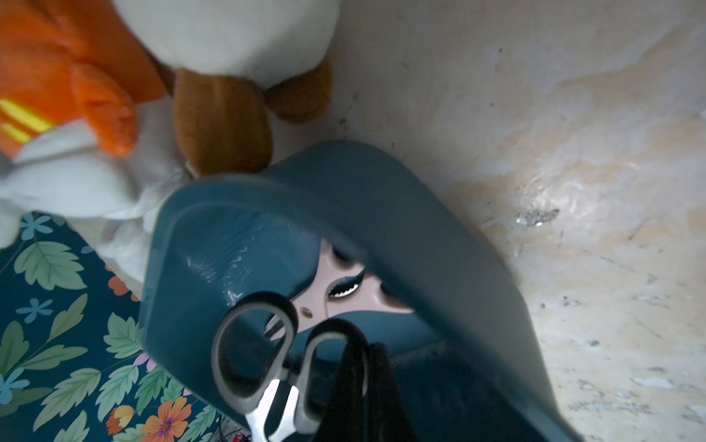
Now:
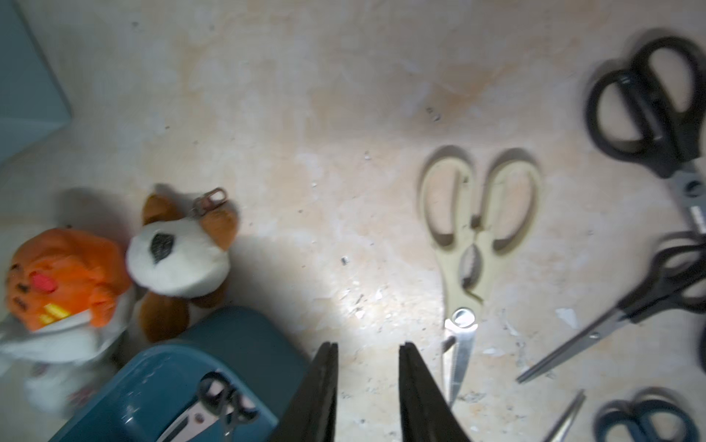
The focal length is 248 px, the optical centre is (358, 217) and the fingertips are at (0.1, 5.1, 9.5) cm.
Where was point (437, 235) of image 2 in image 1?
out of view
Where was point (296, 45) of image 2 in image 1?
out of view
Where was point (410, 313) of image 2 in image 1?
out of view
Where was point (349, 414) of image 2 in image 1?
[567, 330]
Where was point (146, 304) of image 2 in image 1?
[184, 104]
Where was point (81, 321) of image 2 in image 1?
[81, 142]
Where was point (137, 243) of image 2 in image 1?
out of view
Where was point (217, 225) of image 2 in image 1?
out of view
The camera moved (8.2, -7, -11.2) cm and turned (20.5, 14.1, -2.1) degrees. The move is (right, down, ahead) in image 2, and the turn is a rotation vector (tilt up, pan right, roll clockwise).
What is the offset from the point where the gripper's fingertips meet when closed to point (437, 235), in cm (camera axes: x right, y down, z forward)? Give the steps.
Match in image 1: out of view, so can't triangulate
Estimated depth ~ 18.8 cm
Right of the camera = (x - centre x) * depth / focal length = (437 - 358) * 18.8 / 248 = 6.0 cm
Down from the camera = (y - centre y) * depth / focal length = (235 - 217) * 18.8 / 248 = 1.4 cm
From the fingertips = (right, down, depth) - fingertips = (6.0, 1.4, 18.8) - (0.1, 5.1, 9.5) = (5.9, -3.7, 9.3) cm
Is that point where the fingertips would close? no
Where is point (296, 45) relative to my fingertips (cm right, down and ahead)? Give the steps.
Match in image 1: out of view, so can't triangulate
Estimated depth ~ 17.3 cm
Right of the camera ~ -4.4 cm
Down from the camera ~ -11.2 cm
From the fingertips = (right, down, depth) - fingertips = (-4.4, -11.2, 17.3) - (0.1, 5.1, 9.5) = (-4.5, -16.3, 7.8) cm
Is that point where the fingertips would close? no
